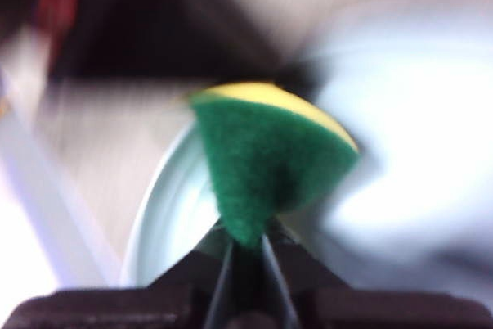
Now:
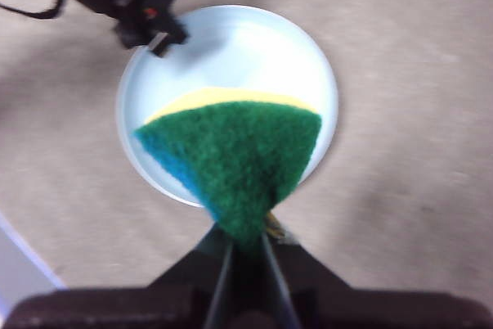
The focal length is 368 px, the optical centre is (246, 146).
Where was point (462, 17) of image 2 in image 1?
out of view
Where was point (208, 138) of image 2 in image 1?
moved
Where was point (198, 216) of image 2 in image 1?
hidden
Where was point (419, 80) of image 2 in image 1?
out of view
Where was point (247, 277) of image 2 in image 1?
on the gripper
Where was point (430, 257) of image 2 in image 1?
out of view
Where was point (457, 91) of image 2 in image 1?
out of view
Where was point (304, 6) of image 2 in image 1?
out of view
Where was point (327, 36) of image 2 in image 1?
out of view
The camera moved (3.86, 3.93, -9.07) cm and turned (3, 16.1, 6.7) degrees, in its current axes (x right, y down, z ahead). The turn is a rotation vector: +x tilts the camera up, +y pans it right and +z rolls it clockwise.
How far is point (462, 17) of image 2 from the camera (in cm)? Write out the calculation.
In image 1: out of view, so can't triangulate
Estimated depth ≈ 40.5 cm
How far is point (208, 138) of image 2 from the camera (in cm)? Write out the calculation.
In image 1: it moved, so can't triangulate
Estimated depth ≈ 9.4 cm
